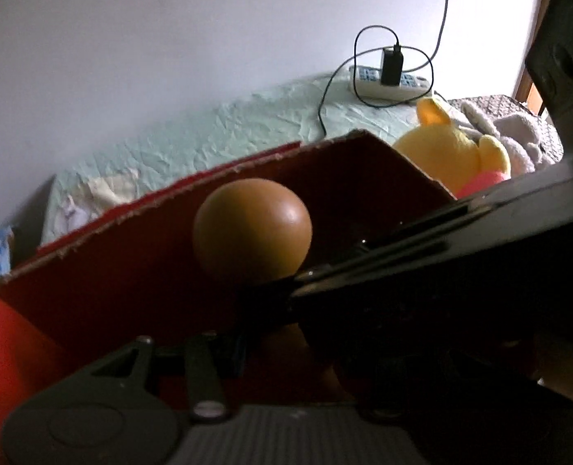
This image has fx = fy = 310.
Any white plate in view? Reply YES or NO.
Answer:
NO.
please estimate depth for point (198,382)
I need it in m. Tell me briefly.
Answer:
Point (198,382) appears at a camera distance of 0.070 m.
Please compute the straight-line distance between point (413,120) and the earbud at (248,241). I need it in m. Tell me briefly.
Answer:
I can't see the earbud here.
